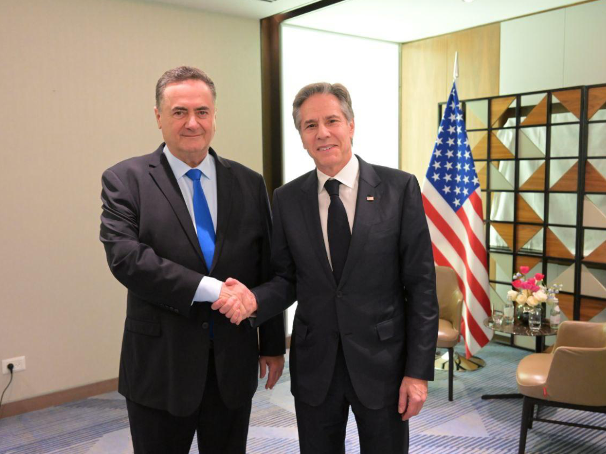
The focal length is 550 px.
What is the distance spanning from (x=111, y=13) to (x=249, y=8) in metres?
1.07

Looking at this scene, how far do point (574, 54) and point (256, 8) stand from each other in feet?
8.37

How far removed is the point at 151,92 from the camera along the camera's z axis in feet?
14.0

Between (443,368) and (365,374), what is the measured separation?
303cm

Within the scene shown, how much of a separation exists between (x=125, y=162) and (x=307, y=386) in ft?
3.28

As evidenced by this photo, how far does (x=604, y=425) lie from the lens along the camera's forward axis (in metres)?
3.59

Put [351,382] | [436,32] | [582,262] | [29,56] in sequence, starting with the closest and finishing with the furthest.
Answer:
[351,382] < [29,56] < [582,262] < [436,32]

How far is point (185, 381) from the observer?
6.07 ft

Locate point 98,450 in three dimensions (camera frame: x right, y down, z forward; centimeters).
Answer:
(-123, 135, 331)

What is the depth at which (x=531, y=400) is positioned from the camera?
3.10 m

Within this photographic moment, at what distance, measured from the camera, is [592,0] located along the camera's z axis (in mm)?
4273

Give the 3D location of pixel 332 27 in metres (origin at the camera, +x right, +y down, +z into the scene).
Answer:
(0.27, -1.81, 5.04)

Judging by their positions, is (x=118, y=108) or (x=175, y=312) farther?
(x=118, y=108)

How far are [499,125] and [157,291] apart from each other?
159 inches

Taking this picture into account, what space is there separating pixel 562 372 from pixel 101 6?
12.5 ft

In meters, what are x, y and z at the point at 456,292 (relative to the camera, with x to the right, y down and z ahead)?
(1.21, 0.51, 4.40)

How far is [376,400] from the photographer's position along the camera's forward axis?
1.81m

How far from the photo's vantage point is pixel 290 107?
4995 millimetres

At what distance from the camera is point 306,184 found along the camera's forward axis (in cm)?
195

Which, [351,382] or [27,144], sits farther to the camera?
[27,144]

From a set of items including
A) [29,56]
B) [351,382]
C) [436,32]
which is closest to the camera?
[351,382]

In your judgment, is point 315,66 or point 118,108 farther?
point 315,66

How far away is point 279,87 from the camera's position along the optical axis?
15.8ft
